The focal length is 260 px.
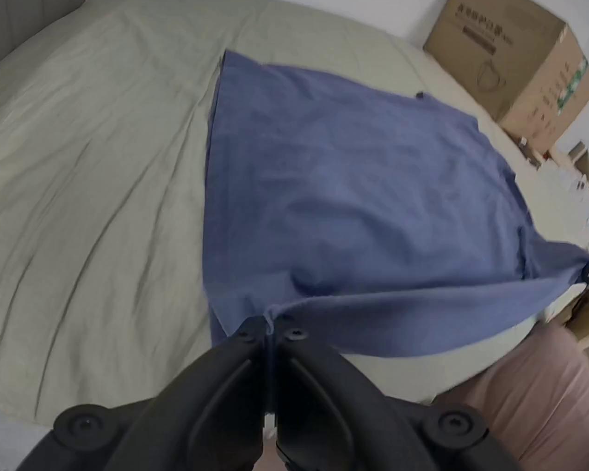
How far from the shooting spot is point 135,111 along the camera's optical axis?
10.09 inches

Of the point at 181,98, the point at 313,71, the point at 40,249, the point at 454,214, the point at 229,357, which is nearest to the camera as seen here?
the point at 229,357

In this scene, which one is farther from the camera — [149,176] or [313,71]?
[313,71]

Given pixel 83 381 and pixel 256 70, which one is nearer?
pixel 83 381

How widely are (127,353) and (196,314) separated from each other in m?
0.062

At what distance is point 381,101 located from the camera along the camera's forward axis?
426 mm

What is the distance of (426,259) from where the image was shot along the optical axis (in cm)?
26.8

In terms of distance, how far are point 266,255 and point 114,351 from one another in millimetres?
146

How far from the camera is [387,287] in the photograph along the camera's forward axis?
0.778 ft

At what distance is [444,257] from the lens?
27.8 cm

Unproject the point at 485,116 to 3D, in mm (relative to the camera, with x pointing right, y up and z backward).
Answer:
(675, 388, -699)

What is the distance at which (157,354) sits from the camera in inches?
6.49

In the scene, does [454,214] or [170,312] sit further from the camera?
[454,214]

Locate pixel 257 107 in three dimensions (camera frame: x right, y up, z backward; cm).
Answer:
(-4.6, 16.5, -31.1)

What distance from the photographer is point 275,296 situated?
20.4cm

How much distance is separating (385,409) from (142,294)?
0.614 feet

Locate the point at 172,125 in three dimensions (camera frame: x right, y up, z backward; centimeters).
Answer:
(-13.9, 12.6, -26.2)

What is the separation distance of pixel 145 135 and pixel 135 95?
89mm

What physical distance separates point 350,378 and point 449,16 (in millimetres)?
1409

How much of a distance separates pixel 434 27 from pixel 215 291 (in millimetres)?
1430

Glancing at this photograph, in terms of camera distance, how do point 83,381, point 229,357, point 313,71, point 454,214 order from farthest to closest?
point 313,71, point 454,214, point 83,381, point 229,357

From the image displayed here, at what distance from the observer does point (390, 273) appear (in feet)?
0.809

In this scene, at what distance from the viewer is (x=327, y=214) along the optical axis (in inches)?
10.08
